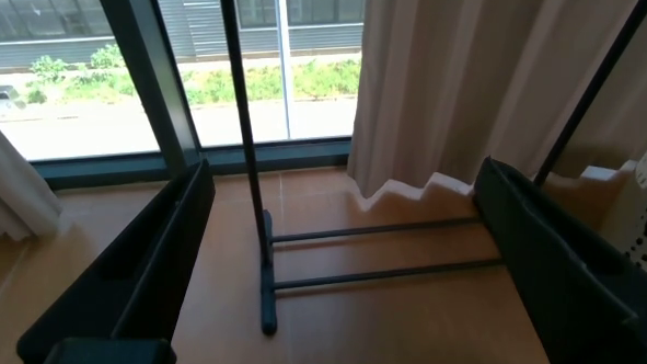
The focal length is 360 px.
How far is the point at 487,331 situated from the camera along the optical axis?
96.8cm

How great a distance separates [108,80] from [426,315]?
1.363 m

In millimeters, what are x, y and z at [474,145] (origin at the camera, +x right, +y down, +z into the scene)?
(472, -116, 1127)

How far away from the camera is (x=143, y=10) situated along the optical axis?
2.947ft

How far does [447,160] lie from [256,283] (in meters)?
0.726

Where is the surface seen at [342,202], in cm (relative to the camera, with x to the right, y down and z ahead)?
(6.7, 7.3, 132.4)

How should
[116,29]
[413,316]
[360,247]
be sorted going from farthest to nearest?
[360,247], [413,316], [116,29]

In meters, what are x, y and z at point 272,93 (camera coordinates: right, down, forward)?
(-0.203, -0.346, 1.405)

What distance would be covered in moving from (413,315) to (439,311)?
78 mm

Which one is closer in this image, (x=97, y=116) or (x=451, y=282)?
(x=451, y=282)

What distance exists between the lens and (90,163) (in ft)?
4.555

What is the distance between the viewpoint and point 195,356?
0.928m

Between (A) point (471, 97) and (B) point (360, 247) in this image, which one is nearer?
(A) point (471, 97)

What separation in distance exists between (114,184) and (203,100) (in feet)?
1.688

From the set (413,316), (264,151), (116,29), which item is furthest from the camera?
(264,151)

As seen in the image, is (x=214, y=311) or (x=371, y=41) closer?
(x=371, y=41)

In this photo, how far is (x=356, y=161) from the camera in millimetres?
1162

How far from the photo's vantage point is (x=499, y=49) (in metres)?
0.949

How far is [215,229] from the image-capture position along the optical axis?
1282mm

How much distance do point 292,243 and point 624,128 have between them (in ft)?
3.660

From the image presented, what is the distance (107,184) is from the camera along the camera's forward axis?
135.7 centimetres

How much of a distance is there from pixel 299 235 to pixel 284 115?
0.527 m

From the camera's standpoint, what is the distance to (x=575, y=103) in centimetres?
103.5
